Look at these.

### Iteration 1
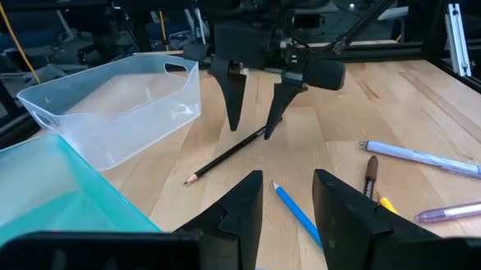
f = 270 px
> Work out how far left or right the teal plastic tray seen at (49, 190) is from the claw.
23.8 cm left
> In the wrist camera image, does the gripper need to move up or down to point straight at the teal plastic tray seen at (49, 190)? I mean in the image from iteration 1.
down

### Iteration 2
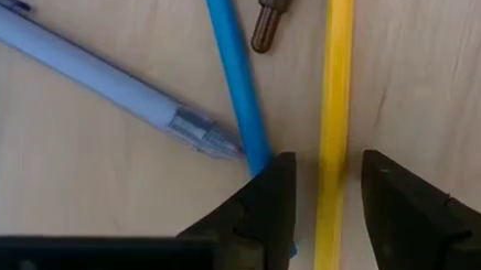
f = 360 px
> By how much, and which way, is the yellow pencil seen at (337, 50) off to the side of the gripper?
0.2 cm right
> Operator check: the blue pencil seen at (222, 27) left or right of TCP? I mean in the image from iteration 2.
left
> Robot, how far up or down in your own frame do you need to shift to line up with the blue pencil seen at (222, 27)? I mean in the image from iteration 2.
4.2 cm up
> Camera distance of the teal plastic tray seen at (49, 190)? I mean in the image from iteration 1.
around 27.7 cm
